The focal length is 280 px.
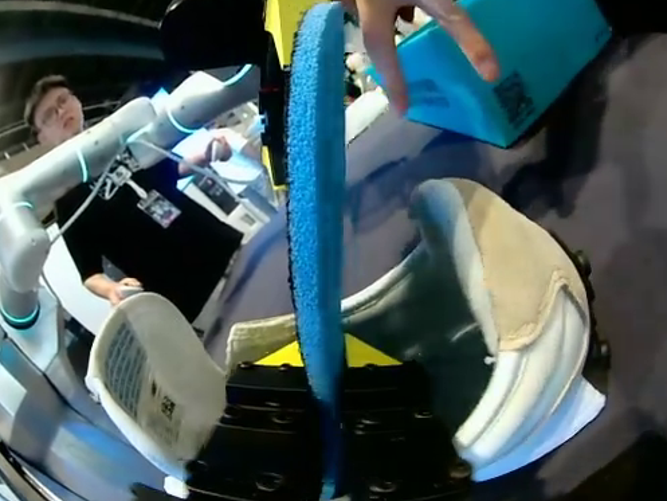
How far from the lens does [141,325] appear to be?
0.087m

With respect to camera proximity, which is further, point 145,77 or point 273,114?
point 145,77

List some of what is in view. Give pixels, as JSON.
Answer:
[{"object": "shoe", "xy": [513, 292]}, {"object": "insole", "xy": [314, 171]}]

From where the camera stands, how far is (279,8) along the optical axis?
0.253 feet

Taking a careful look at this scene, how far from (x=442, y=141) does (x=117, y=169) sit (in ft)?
2.941

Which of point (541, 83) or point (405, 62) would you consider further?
point (405, 62)

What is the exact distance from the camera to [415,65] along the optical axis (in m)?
0.270

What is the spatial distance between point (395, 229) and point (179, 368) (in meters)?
0.260

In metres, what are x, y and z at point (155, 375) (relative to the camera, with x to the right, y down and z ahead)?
(-0.068, 0.050, 0.086)

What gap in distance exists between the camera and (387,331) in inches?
4.76

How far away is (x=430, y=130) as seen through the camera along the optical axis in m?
0.418

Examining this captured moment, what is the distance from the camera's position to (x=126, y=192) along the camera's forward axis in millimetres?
683

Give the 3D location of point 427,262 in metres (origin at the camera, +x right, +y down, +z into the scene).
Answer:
(0.035, 0.005, 0.102)

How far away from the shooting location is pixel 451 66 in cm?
20.5

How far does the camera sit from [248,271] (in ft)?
2.161

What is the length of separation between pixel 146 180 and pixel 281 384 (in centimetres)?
91.7

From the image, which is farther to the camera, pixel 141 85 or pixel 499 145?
pixel 141 85
